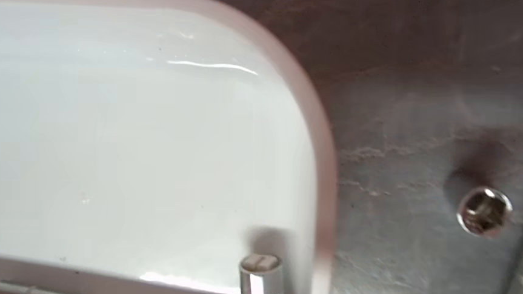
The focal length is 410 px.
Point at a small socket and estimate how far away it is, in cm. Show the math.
Pixel: (484, 207)
Endpoints: (461, 200), (506, 223)
Size in pixels = √((506 − 461)² + (223 − 200)²) = 51 px
Physical size ≈ 1.7 cm
Depth = focal length × physical size ÷ size in pixels = 410 × 1.7 ÷ 51 = 13.7 cm
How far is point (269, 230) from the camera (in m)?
0.186
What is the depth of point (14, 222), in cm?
21.3
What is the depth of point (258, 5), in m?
0.171
